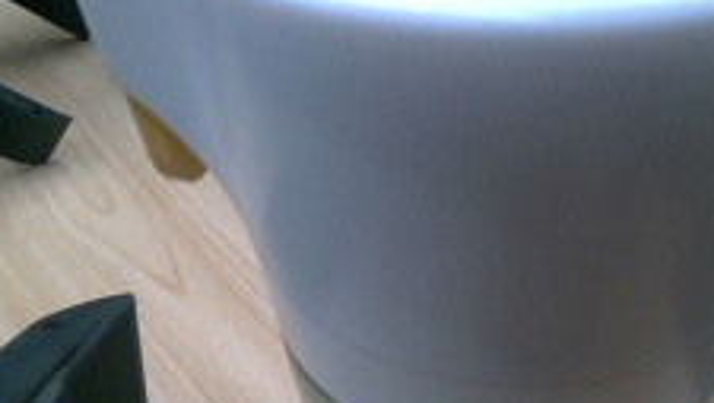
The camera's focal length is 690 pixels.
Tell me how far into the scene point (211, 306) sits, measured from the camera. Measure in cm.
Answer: About 21.1 centimetres
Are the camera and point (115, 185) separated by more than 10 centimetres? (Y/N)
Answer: Y
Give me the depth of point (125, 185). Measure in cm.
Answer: About 25.6 centimetres
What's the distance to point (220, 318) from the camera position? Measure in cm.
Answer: About 20.7 centimetres
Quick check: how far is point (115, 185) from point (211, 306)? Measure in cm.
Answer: About 7.2 centimetres
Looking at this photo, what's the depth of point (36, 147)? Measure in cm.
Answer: About 26.0 centimetres
